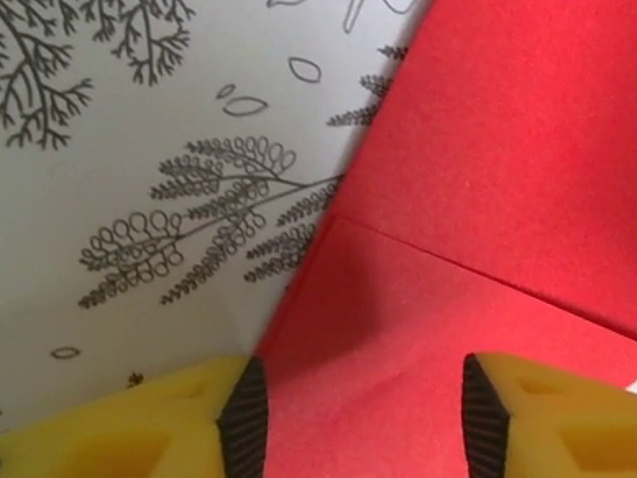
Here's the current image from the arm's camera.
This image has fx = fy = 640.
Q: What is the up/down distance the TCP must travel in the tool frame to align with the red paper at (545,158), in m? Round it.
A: Up by 0.02 m
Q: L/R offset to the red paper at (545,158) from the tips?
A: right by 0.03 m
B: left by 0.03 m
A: A
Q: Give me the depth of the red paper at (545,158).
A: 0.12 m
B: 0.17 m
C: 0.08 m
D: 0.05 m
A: A
